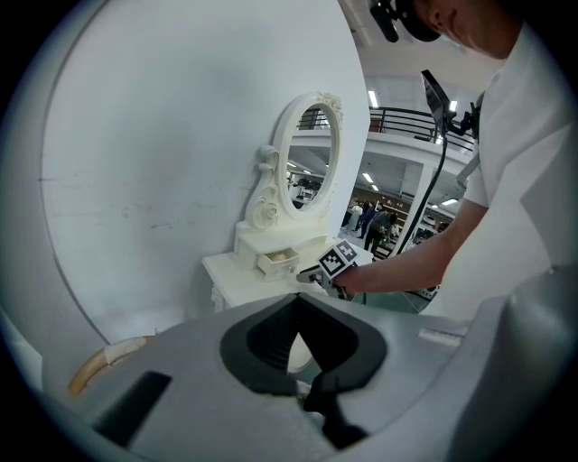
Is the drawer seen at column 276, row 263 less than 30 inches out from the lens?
yes
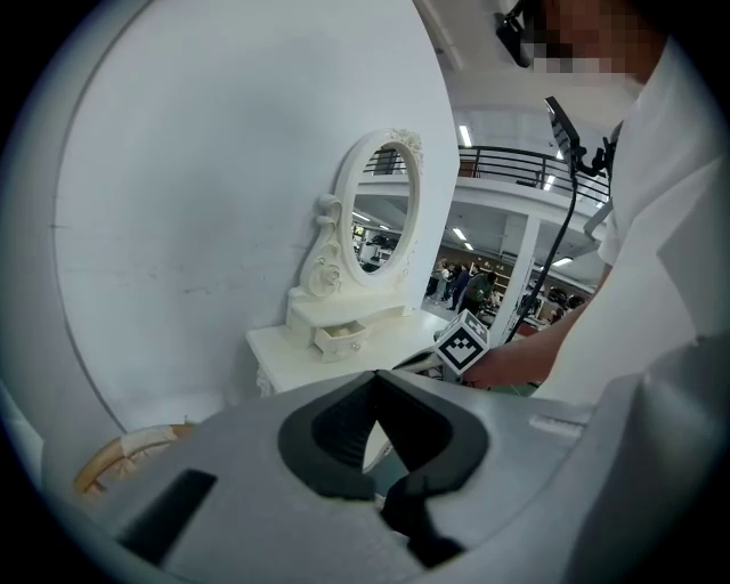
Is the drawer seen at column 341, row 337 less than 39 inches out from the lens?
yes
